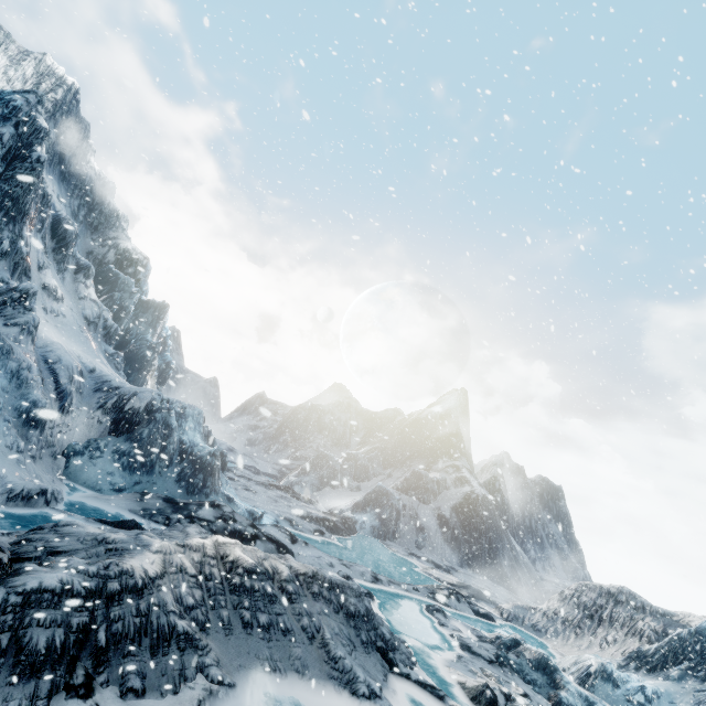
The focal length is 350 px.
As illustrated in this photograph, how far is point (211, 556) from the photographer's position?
389 inches

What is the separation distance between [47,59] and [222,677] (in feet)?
161

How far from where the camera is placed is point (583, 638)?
77.8 feet

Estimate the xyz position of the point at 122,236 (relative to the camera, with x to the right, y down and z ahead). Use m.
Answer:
(-25.72, -13.01, 39.47)

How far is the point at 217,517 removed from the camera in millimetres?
17016

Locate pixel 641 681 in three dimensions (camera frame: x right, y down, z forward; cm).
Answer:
(1433, 1630, 1753)

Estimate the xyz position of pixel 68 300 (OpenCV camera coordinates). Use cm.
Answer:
(-2188, -404, 2719)

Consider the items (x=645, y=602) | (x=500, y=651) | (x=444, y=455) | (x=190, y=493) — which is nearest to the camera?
(x=500, y=651)

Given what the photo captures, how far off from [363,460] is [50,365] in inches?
2088

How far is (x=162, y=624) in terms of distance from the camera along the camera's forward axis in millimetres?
7176

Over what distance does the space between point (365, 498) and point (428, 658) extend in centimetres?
3453

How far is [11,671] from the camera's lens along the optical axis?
502 centimetres

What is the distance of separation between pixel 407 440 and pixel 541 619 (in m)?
46.1

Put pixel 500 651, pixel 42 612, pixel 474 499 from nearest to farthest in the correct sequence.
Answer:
pixel 42 612
pixel 500 651
pixel 474 499

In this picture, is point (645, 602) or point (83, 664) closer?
point (83, 664)

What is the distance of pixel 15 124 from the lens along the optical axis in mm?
21594

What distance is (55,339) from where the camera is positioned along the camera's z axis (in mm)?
21609

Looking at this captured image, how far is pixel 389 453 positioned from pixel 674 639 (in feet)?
167

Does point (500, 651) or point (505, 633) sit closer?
point (500, 651)

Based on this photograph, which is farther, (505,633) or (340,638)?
(505,633)

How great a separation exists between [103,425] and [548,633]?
31533 millimetres

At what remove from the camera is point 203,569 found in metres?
9.45

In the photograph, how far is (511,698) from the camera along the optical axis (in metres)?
11.6
